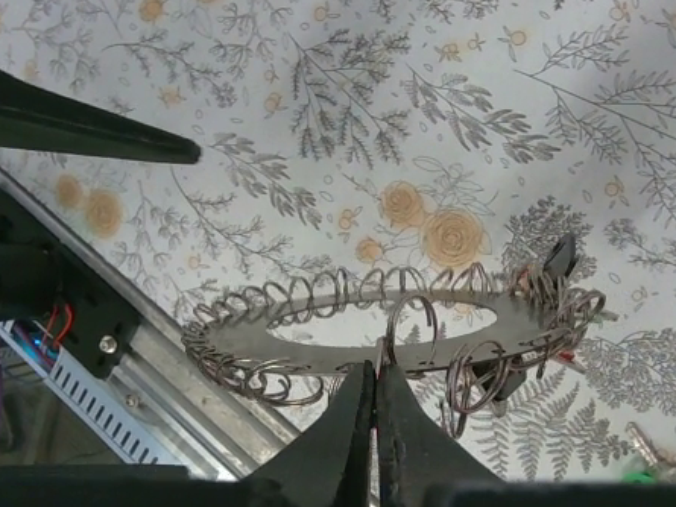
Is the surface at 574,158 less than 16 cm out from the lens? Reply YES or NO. NO
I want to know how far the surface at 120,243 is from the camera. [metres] around 0.49 m
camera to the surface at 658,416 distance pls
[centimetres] around 33 cm
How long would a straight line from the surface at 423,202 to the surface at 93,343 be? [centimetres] around 30 cm
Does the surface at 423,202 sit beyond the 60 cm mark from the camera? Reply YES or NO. NO
